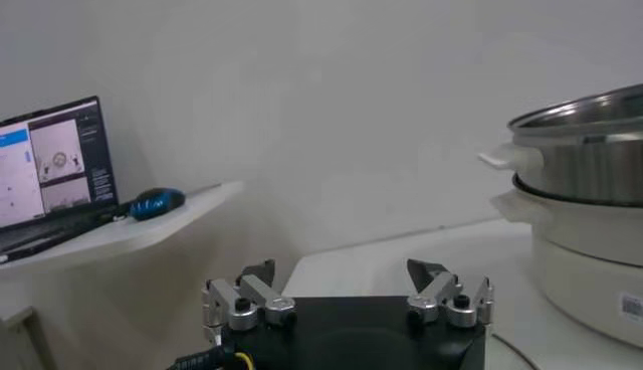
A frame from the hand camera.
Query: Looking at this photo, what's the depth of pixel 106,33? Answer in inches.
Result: About 28.7 in
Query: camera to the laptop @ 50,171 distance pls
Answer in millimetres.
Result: About 716 mm
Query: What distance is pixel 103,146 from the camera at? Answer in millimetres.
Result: About 705 mm
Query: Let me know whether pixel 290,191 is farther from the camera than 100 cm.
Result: No
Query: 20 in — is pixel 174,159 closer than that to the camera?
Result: No
